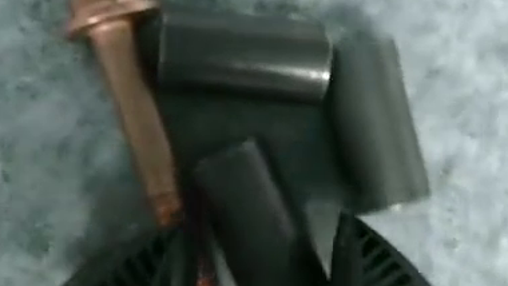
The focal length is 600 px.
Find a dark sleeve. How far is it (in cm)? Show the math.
Position in the image: (250, 202)
Edge pixels: (220, 247), (300, 210)
Apparent size = √((300 - 220)² + (247 - 210)²) = 88 px
Real size ≈ 1.8 cm
Depth = focal length × real size / apparent size = 600 × 1.8 / 88 = 12.3 cm
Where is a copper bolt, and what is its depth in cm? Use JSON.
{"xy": [130, 95], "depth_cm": 12.1}
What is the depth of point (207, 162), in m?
0.121
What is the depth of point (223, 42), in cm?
11.9
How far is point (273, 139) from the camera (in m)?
0.131
